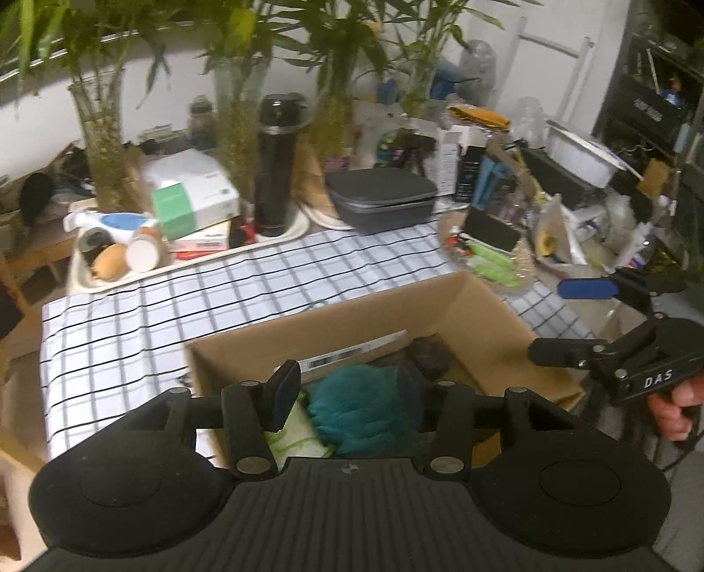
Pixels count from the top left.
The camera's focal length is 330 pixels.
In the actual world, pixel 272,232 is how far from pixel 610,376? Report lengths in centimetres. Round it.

53 cm.

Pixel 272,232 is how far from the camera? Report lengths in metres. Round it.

0.56 m.

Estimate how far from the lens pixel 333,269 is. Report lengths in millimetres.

527 mm.

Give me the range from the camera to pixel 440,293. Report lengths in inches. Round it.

12 in.

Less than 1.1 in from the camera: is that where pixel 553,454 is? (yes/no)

No.

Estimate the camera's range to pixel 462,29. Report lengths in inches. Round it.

42 in.

